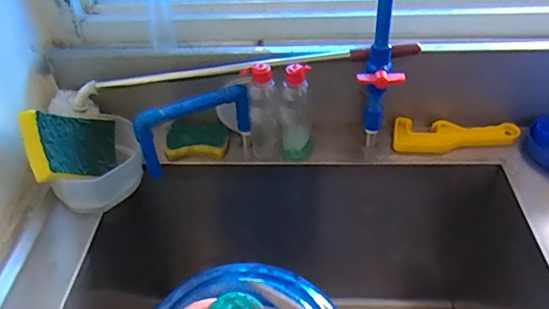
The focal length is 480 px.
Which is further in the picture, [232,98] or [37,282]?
[232,98]

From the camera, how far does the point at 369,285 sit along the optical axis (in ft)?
3.634

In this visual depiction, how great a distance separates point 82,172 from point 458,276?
0.782 meters

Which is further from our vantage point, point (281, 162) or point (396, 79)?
point (281, 162)

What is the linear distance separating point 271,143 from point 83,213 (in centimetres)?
29.6

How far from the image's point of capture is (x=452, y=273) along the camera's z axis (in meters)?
1.037

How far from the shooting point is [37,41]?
799mm

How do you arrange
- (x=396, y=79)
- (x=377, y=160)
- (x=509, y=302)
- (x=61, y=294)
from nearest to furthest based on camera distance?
(x=61, y=294)
(x=396, y=79)
(x=377, y=160)
(x=509, y=302)

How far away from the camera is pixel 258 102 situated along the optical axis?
71.8 centimetres

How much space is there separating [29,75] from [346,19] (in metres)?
0.504

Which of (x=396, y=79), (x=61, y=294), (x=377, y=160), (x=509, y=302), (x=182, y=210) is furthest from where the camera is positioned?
(x=182, y=210)

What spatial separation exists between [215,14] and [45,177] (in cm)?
36.8

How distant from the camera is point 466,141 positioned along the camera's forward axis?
795 millimetres

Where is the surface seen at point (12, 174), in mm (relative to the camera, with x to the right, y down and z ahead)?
(-370, 29, 680)

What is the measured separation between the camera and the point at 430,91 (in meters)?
0.825

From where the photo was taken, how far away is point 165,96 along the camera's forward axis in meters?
0.908

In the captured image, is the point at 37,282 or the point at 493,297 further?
the point at 493,297

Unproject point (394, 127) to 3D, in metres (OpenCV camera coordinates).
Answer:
(0.199, -0.044, 0.799)

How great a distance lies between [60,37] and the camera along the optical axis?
2.674 ft

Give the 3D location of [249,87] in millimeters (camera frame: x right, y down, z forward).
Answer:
(-37, -99, 717)

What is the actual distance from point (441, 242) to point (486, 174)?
31.6 cm

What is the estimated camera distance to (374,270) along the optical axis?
1.110 m

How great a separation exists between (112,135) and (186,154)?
118mm
